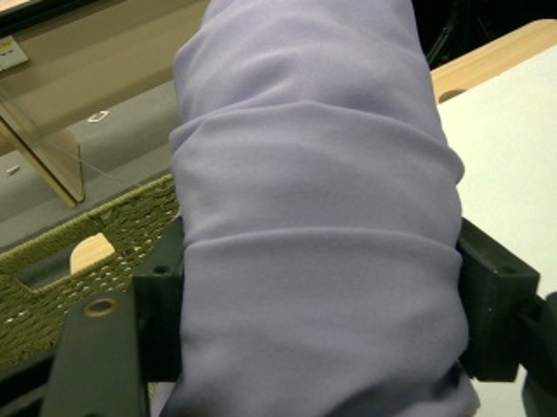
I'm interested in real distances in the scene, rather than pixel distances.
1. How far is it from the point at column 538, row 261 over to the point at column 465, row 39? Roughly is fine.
134 centimeters
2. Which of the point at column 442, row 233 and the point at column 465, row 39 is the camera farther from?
the point at column 465, row 39
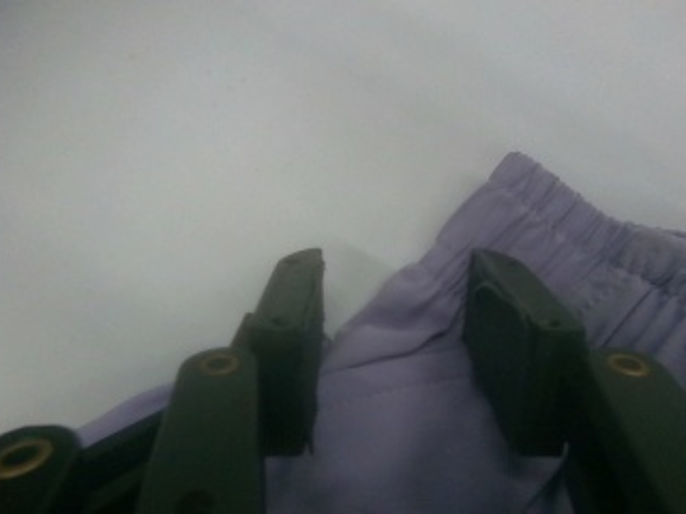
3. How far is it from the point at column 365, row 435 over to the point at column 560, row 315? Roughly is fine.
4 centimeters
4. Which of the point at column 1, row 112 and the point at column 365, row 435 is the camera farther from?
the point at column 1, row 112
